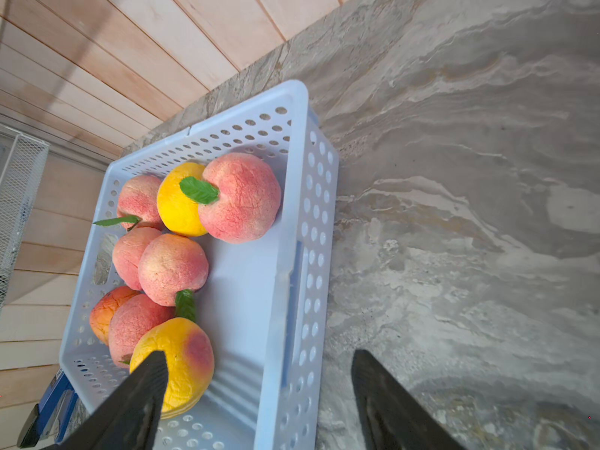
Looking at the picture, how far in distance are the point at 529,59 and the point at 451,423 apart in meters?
0.200

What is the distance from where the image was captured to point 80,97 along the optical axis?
0.400m

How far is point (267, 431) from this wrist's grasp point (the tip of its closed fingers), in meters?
0.063

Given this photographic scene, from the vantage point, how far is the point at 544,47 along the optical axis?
6.65 inches

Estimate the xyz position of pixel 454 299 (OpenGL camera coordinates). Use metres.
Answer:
(0.088, -0.041, -0.164)

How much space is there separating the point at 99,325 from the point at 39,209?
1.300 feet

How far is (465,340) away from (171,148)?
0.289 m

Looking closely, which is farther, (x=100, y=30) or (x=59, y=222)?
(x=59, y=222)

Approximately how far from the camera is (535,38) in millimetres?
172

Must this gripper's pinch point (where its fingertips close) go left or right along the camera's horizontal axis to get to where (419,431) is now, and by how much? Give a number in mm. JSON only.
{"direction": "right", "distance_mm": 42}

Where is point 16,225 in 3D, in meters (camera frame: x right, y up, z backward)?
(-0.536, -0.001, -0.397)

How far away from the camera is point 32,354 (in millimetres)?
455

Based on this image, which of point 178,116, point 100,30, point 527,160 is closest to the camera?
point 527,160

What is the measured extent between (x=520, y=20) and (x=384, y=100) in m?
0.082

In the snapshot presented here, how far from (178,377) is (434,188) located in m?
0.235

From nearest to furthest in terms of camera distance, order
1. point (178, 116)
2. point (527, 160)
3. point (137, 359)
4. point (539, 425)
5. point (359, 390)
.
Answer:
point (359, 390) → point (539, 425) → point (527, 160) → point (137, 359) → point (178, 116)

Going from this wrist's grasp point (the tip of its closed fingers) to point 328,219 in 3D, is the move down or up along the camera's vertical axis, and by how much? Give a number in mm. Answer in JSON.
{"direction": "up", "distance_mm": 53}

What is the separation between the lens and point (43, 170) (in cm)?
46.9

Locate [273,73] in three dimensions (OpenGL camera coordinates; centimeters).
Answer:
(-3.6, 17.6, -30.9)

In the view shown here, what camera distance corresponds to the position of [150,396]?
76 mm

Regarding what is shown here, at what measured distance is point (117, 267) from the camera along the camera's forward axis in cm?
28.3

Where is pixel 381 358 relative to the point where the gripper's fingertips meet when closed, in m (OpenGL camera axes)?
(0.066, -0.032, -0.081)

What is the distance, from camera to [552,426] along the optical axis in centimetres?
13.6

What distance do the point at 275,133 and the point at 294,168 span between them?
0.214ft

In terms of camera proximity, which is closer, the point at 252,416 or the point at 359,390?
the point at 359,390

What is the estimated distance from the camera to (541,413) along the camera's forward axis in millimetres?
138
